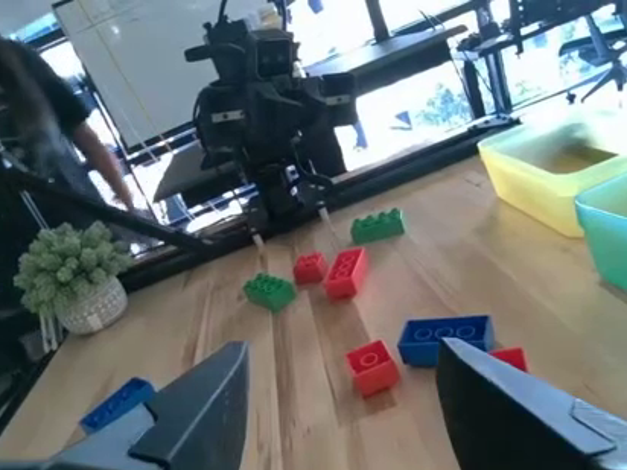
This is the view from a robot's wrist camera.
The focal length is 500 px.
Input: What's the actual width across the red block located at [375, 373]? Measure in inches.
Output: I'd estimate 1.3 in.
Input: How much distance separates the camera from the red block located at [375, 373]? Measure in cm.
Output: It's about 35.9 cm away.
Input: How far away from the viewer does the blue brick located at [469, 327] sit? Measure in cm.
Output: 35.9 cm from the camera.
